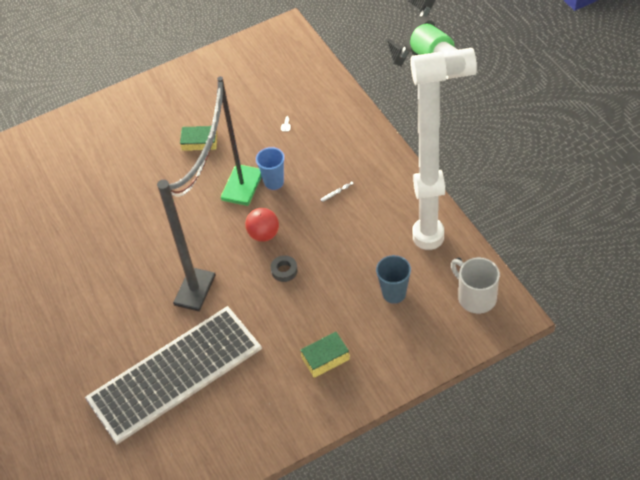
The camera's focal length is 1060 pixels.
Query: distance from camera to pixel (174, 343)?
Result: about 2.27 meters
Query: Depth estimate for the sponge at (325, 354), please.
Result: about 2.20 meters
Query: Tell me the distance from the viewpoint to the keyboard at (172, 374).
Result: about 2.22 meters
Query: What distance separates the cup at (393, 278) from the camera?
Result: about 2.32 meters
Query: Work out whether pixel (107, 281) or pixel (371, 85) is the more distant one.
Result: pixel (371, 85)
Query: How far off is pixel (414, 337) from whoever took this picture?
Result: about 2.25 meters
